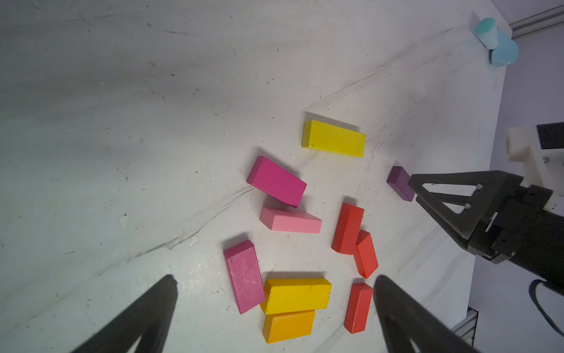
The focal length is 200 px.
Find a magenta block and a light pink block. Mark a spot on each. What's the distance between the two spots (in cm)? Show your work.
Magenta block: at (239, 255), depth ≈ 18.9 cm
Light pink block: at (283, 221), depth ≈ 19.1 cm
Offset in the image plane ≈ 5.1 cm
Depth offset = 19.1 − 18.9 = 0.2 cm
Distance = √(offset in the image plane² + depth offset²) = √(5.1² + 0.2²) = 5.1 cm
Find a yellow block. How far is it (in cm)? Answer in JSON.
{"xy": [326, 137], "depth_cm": 22.6}
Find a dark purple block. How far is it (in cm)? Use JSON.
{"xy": [398, 178], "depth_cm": 30.5}
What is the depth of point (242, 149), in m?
0.20
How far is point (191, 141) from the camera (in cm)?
17.3
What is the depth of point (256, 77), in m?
0.20
